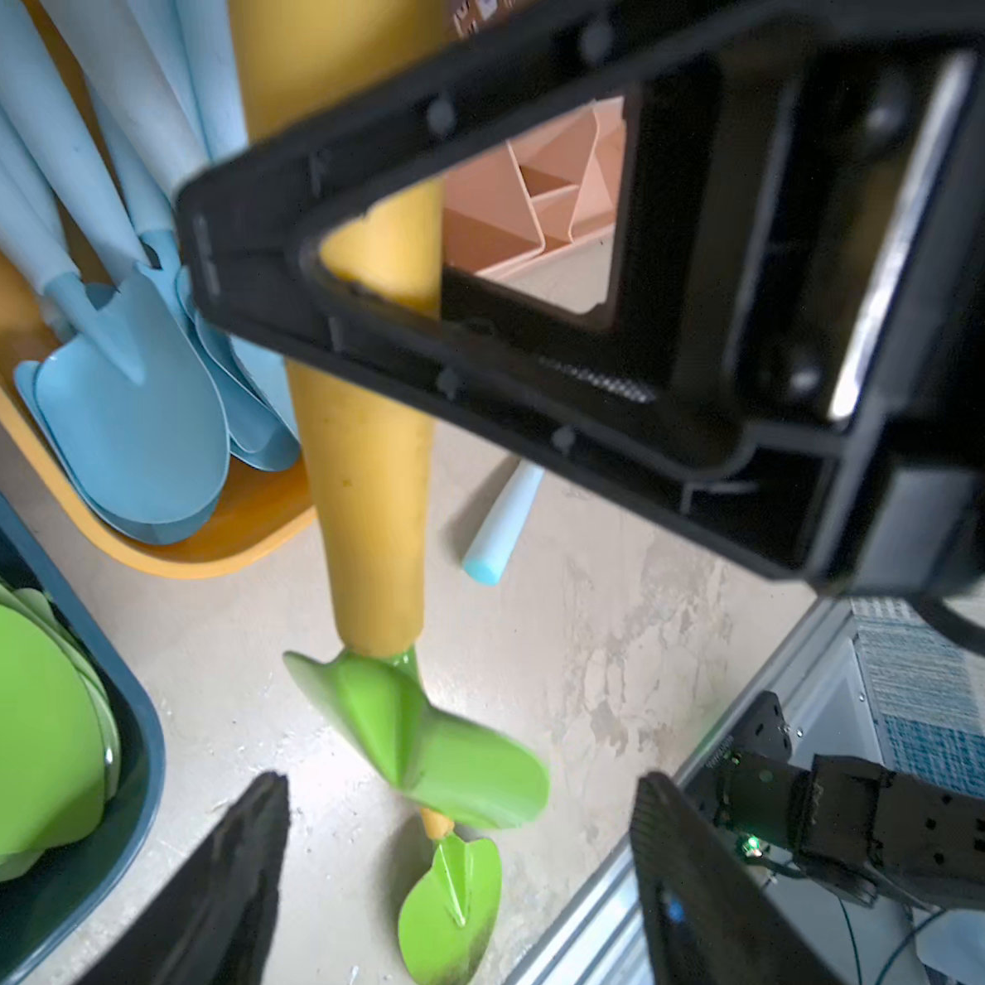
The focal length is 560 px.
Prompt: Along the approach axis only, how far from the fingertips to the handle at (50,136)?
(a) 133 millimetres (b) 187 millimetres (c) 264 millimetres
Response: (b) 187 millimetres

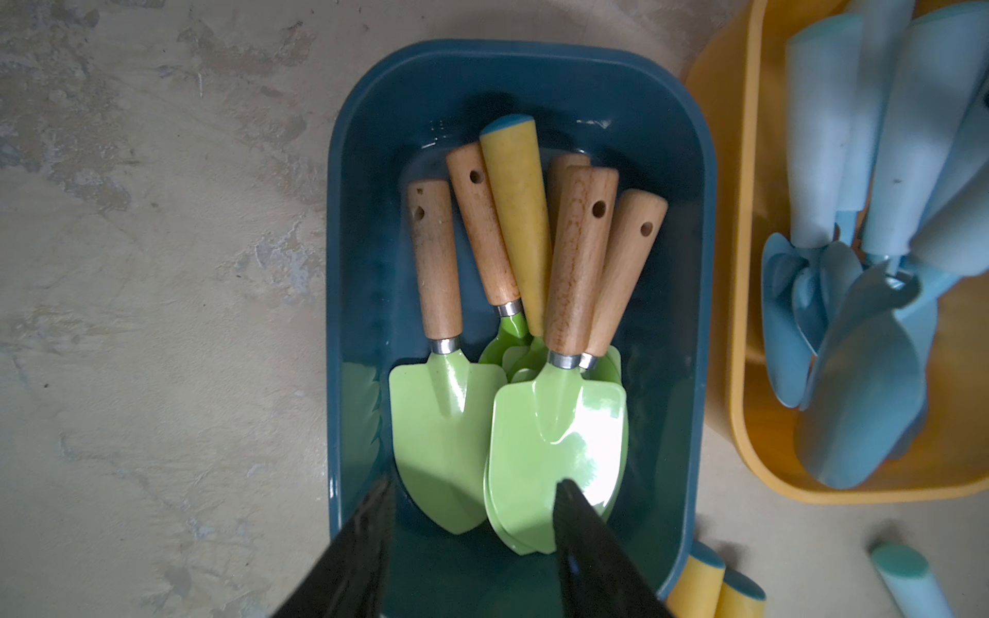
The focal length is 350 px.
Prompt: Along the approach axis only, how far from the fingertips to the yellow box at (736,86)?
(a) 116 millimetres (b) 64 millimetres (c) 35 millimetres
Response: (a) 116 millimetres

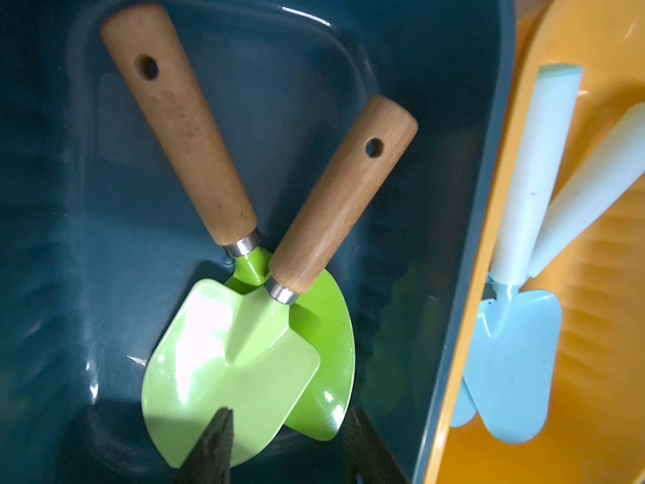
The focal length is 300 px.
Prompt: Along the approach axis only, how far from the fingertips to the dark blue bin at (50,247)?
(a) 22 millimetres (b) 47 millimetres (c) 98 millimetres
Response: (b) 47 millimetres

